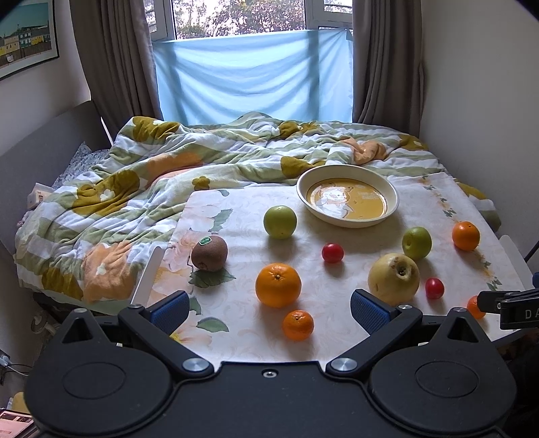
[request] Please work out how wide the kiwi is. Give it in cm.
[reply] 5.1
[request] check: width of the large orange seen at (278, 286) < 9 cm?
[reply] Yes
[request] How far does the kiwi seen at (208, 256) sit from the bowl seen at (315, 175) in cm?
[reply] 29.0
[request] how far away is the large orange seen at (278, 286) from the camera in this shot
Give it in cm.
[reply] 29.4
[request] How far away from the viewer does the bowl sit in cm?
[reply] 51.3
